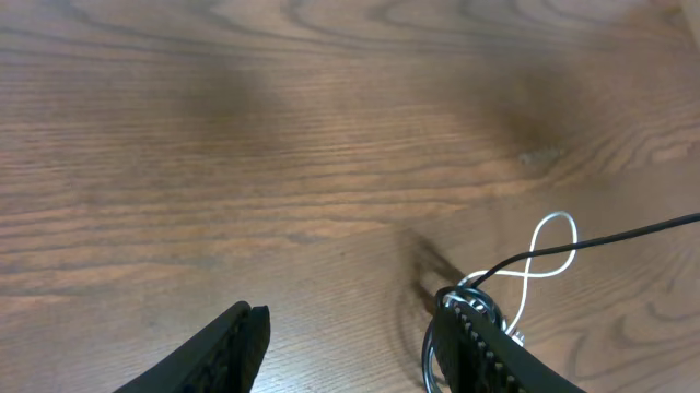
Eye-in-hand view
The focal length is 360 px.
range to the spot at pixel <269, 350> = 0.298 meters
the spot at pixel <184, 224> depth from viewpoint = 0.297 meters
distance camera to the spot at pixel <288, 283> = 0.315 meters
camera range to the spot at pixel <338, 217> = 0.346 meters
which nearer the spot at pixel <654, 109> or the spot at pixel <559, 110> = the spot at pixel <559, 110>
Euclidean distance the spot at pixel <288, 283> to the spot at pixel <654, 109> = 0.653 meters
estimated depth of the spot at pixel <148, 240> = 0.285 meters
